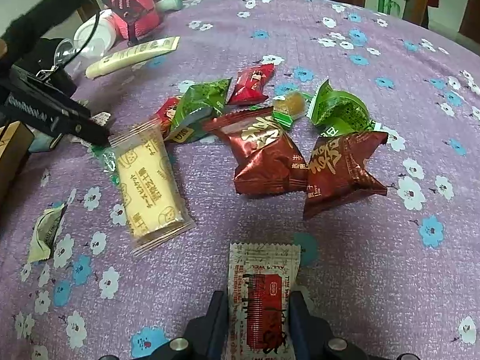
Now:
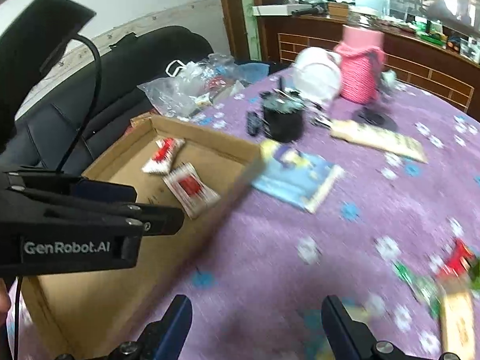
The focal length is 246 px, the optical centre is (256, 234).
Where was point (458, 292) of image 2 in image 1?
[137, 144]
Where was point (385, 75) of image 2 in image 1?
[164, 1]
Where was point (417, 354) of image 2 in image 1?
[102, 228]
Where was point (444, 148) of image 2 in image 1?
[216, 27]
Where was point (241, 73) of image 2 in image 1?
hidden
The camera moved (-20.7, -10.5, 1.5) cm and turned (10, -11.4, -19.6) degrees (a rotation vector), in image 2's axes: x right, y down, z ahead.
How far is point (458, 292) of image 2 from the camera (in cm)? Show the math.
Match in image 1: (137, 144)
Lens distortion: too large to triangulate
Depth by eye ≈ 15.4 cm
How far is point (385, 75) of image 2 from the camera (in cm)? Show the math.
Match in image 1: (164, 1)
Lens distortion: too large to triangulate
Depth by eye ≈ 34.9 cm
